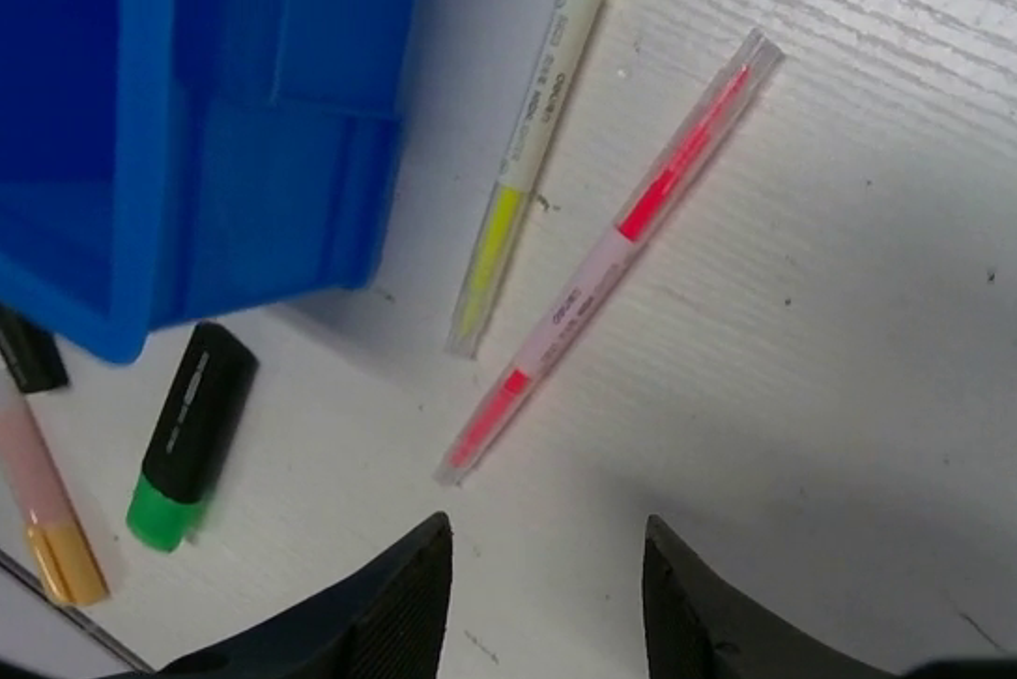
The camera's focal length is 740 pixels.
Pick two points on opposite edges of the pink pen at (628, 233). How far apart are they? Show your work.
Physical span ≈ 15.3 cm
Edge pixels: (447, 482), (768, 42)
Apparent span = √((768 - 447)² + (482 - 42)²) = 545 px
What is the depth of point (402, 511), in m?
0.26
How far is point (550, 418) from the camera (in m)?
0.22
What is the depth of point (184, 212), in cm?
14.8
